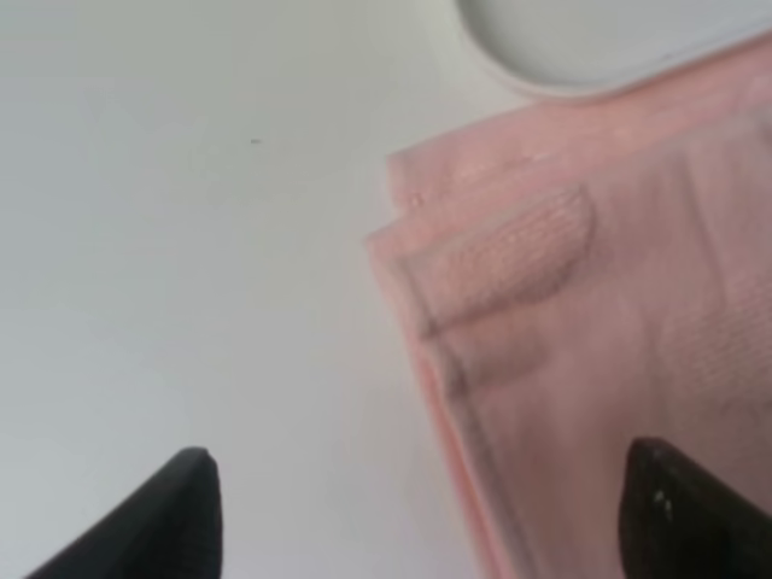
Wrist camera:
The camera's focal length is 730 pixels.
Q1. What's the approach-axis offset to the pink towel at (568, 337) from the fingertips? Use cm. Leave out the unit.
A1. 4.7

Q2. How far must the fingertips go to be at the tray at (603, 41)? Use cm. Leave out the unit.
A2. 11.8

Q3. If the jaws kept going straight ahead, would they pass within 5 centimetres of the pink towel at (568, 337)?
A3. Yes.

